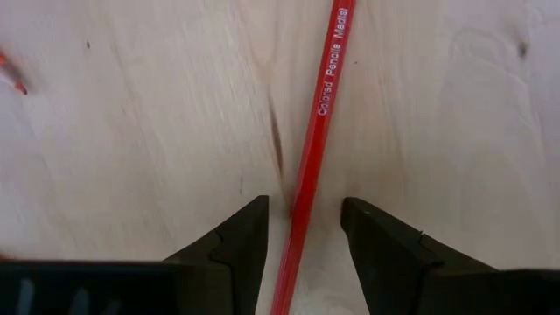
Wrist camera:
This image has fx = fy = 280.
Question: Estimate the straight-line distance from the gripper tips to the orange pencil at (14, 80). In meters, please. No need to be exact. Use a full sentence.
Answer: From the fingertips, the distance to the orange pencil at (14, 80) comes to 0.12 meters.

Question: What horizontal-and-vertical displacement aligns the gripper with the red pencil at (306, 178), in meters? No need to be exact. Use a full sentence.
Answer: Lining up the fingers on the red pencil at (306, 178) means moving them 0.00 meters left and 0.02 meters up.

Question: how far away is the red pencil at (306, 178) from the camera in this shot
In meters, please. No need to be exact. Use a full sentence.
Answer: Along the camera's viewing axis, the red pencil at (306, 178) is 0.09 meters out.

